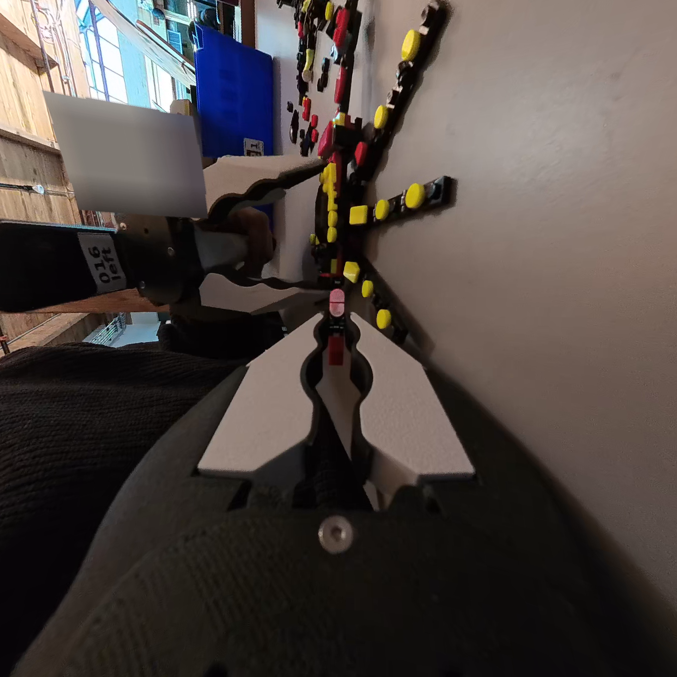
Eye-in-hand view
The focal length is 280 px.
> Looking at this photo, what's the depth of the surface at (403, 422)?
7.6 centimeters
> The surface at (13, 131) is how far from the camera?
339.2 centimeters
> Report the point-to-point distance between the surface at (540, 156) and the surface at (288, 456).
9.2 centimeters
